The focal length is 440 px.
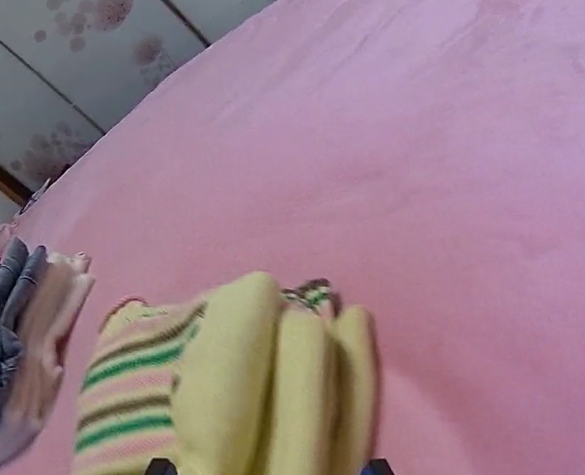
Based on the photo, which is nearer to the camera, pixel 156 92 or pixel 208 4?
pixel 156 92

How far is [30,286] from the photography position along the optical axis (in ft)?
1.416

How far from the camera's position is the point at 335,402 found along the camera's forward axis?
179 mm

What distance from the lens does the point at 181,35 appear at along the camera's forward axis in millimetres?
1824

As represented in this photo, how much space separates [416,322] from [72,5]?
83.63 inches

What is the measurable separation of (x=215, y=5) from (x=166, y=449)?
1992 mm

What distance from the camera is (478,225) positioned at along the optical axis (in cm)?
21.5

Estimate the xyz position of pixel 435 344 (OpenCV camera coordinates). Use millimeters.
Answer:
(64, 45, 183)

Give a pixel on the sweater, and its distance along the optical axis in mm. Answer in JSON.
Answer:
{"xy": [260, 456], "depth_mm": 147}

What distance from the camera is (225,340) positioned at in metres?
0.178

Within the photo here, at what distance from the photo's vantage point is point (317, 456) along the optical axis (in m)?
0.145

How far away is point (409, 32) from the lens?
44.6 centimetres

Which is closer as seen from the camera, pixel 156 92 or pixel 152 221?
pixel 152 221

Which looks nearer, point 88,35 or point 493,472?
point 493,472

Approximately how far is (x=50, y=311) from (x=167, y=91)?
0.833 metres

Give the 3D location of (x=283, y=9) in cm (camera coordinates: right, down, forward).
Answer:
(-1.4, -60.5, 102.6)

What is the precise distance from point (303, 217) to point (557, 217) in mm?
174

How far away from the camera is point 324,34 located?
0.627m
